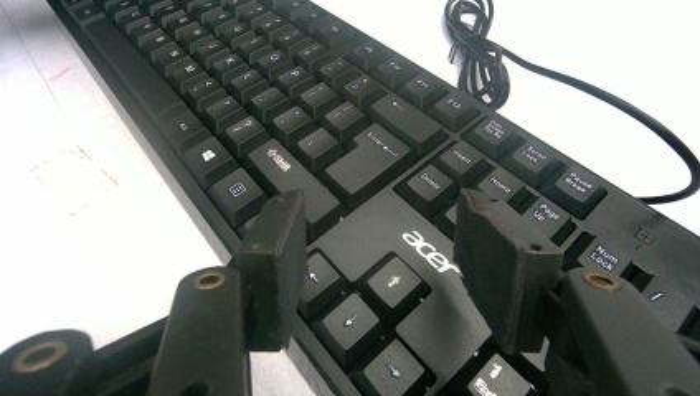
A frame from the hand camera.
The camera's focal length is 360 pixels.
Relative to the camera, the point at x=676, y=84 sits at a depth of twenty centimetres.
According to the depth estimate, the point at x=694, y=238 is twelve centimetres from the camera.
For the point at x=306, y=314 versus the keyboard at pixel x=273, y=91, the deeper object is the keyboard at pixel x=273, y=91.
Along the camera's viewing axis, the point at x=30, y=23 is twenty-five centimetres out.
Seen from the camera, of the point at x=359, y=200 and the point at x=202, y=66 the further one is the point at x=202, y=66.
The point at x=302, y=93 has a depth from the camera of seventeen centimetres.
